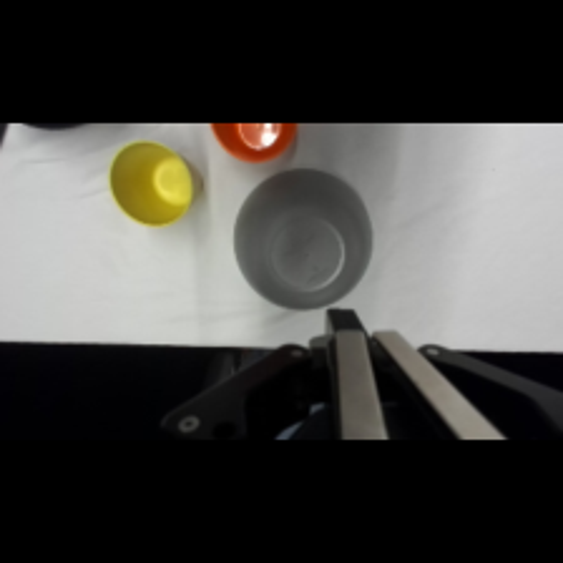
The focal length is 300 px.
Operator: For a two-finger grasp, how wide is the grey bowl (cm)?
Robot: Close to 15.4 centimetres.
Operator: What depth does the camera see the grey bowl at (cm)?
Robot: About 32.8 centimetres.
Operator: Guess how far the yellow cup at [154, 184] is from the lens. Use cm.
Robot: 36.3 centimetres from the camera.
